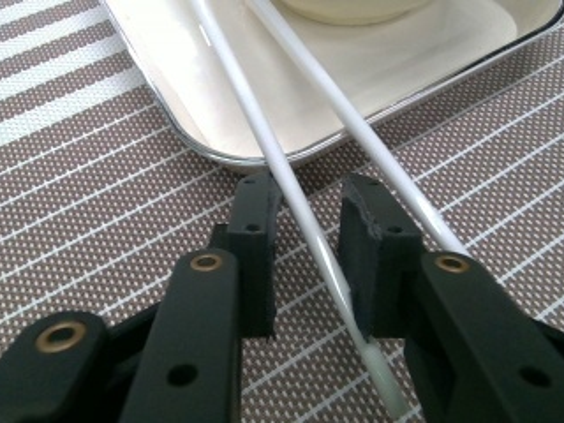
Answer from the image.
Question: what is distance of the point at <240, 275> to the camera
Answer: It's roughly 0.071 meters from the lens.

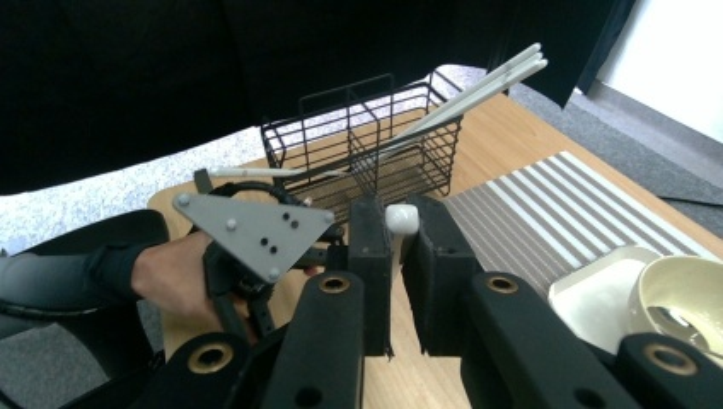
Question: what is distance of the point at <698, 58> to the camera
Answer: It's roughly 1.376 meters from the lens.

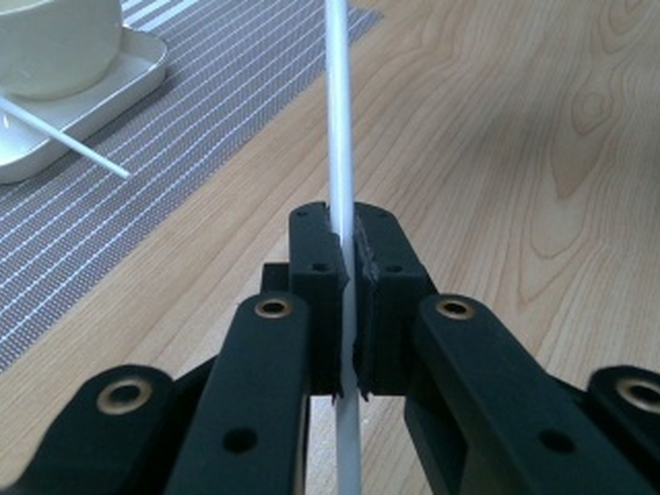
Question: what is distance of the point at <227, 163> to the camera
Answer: It's roughly 0.251 meters from the lens.

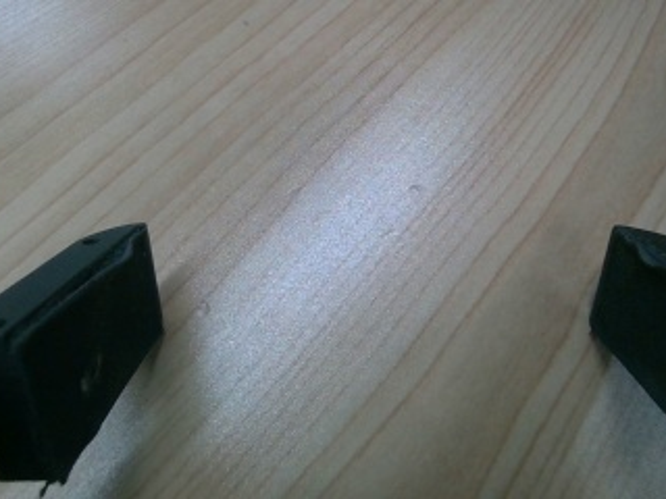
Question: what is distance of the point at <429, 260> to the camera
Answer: It's roughly 0.103 meters from the lens.

